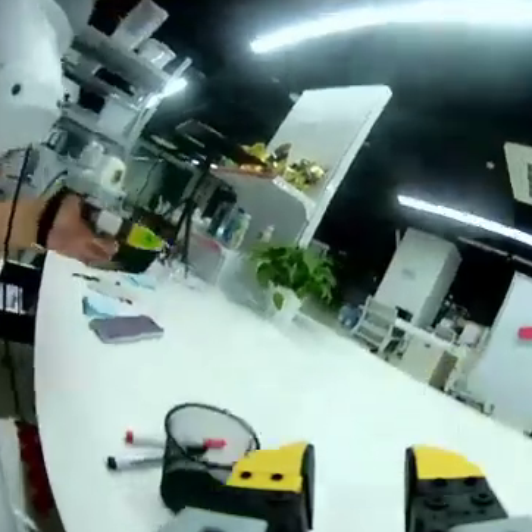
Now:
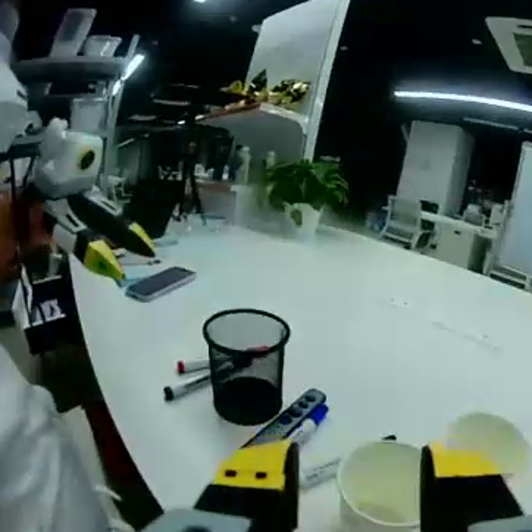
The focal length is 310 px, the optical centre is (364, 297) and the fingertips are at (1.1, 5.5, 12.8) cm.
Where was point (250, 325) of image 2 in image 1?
[211, 416]
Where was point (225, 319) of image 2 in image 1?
[188, 410]
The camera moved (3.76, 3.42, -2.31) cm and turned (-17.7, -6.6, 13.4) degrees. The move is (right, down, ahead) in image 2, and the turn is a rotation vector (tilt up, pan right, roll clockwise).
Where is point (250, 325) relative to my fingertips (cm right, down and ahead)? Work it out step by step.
In image 1: (211, 416)
Lens distortion: too large to triangulate
Estimated depth ~ 33.6 cm
Right of the camera ~ -12.9 cm
Down from the camera ~ 3.2 cm
Offset = (right, down, depth) - fingertips = (-12.9, 3.2, 33.6) - (1.1, 5.5, 12.8) = (-14.0, -2.3, 20.8) cm
If I closed now, would that point be between the fingertips? no
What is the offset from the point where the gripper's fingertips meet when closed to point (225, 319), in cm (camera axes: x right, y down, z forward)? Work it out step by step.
In image 1: (188, 410)
Lens distortion: too large to triangulate
Estimated depth ~ 31.6 cm
Right of the camera ~ -15.2 cm
Down from the camera ~ 2.4 cm
Offset = (right, down, depth) - fingertips = (-15.2, 2.4, 31.6) - (1.1, 5.5, 12.8) = (-16.3, -3.1, 18.8) cm
If I closed now, would that point be between the fingertips? no
